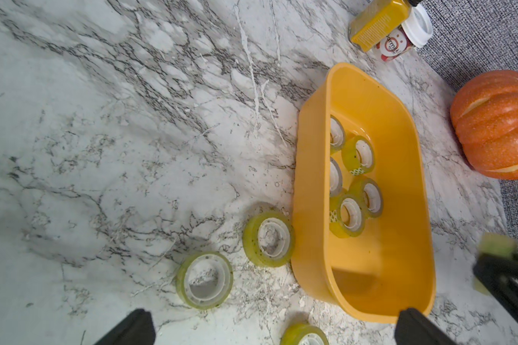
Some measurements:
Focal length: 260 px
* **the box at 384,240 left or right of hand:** Right.
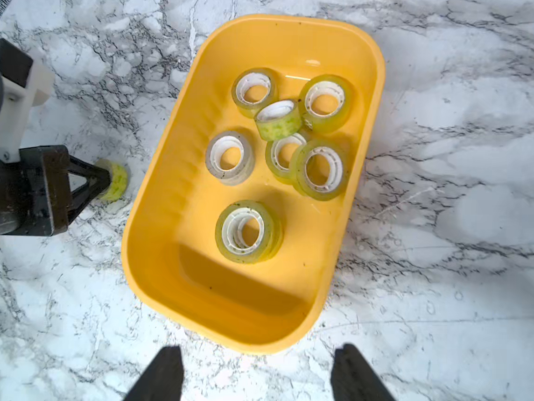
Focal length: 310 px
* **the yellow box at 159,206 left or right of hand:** Left.
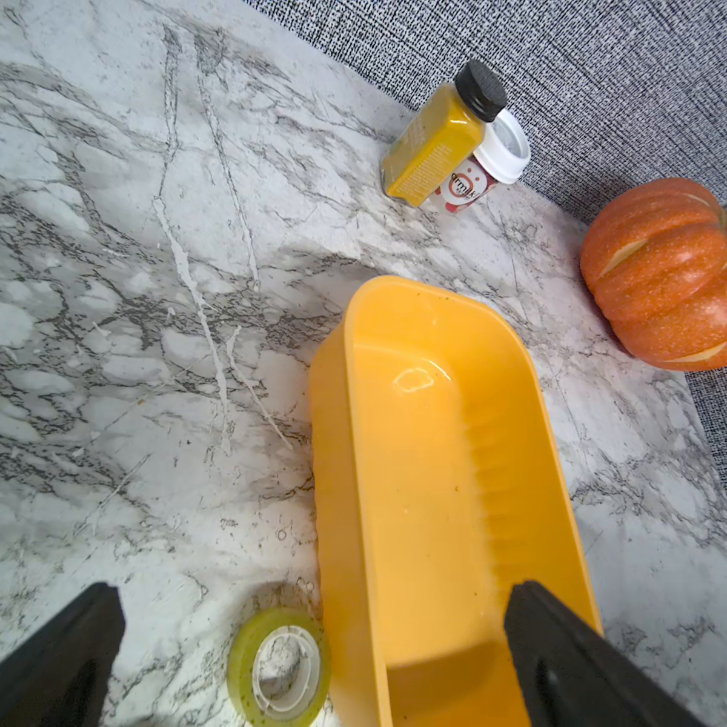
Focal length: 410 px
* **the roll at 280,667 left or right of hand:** Left.
